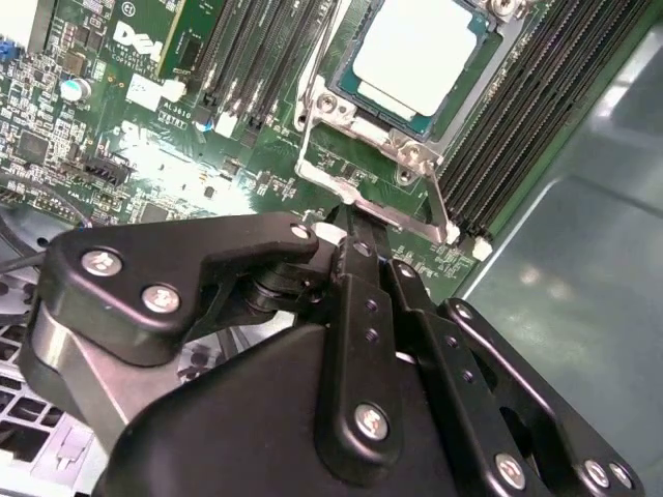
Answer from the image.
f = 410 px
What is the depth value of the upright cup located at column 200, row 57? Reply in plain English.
I don't see any upright cup in this image.
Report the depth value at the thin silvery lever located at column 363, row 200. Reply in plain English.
It's 16.0 centimeters away.
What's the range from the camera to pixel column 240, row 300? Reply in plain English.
11.1 centimeters from the camera.
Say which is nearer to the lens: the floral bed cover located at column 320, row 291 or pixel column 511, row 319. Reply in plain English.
I can't spot any floral bed cover.
